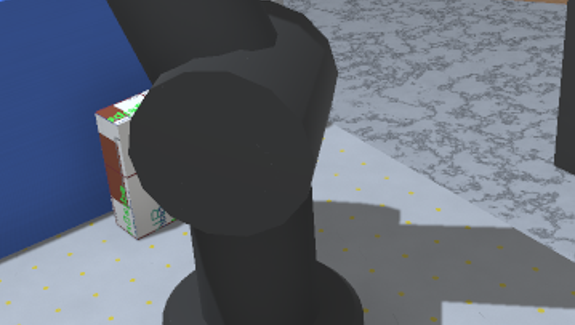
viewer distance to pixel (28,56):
44.4 centimetres
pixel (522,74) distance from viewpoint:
281.7 centimetres
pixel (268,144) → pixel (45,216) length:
26.0 centimetres
